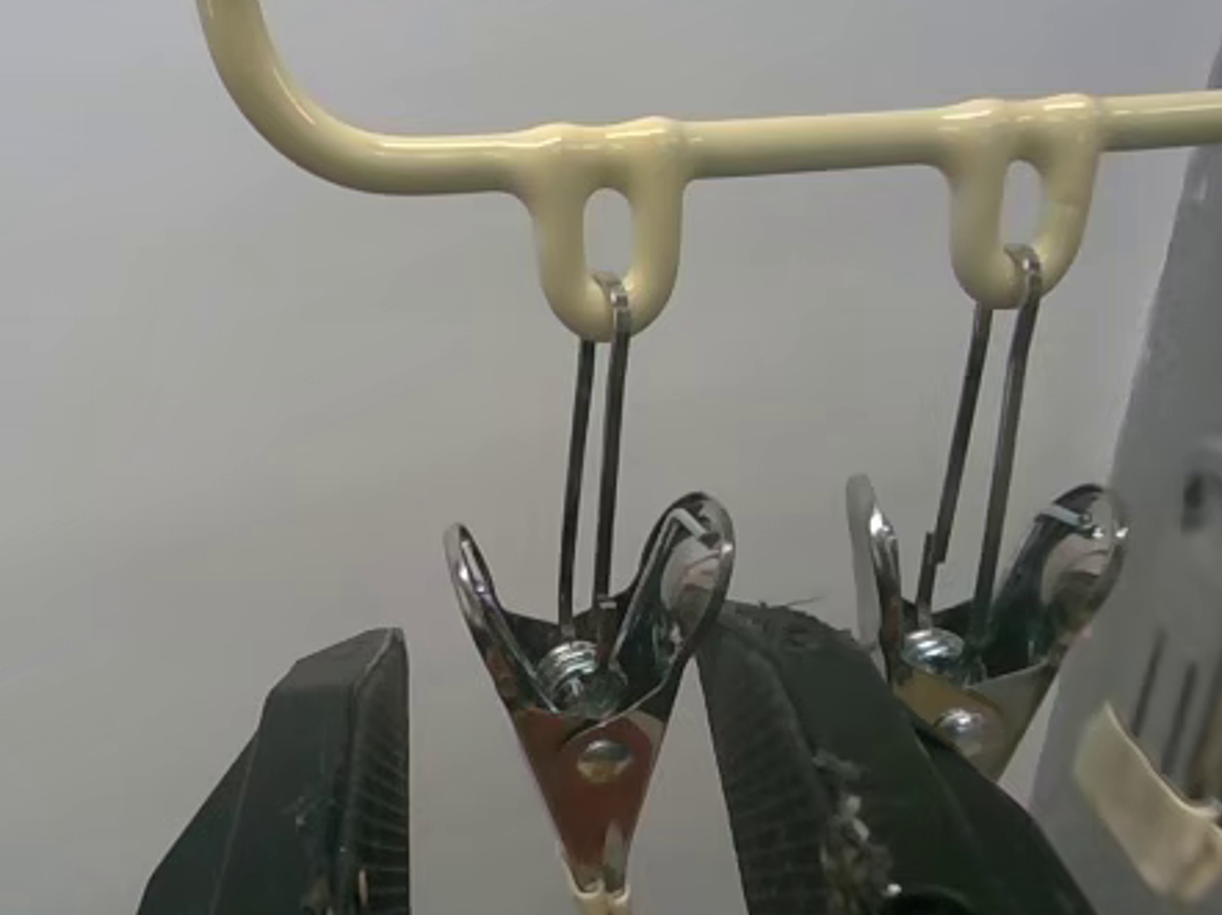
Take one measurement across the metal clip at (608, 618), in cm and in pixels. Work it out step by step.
True span ~ 2.8 cm
Edges: (487, 666), (731, 570)
Span in the image = sqrt((731 - 487)**2 + (666 - 570)**2) = 262 px
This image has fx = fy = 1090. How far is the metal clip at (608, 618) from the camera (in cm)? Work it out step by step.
Distance = focal length * true span / span in the image = 1090 * 2.8 / 262 = 11.6 cm
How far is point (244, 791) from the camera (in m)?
0.076
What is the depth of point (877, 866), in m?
0.066
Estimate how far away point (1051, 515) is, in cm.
11.2
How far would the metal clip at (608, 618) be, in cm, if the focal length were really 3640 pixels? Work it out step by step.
Distance = focal length * true span / span in the image = 3640 * 2.8 / 262 = 38.9 cm
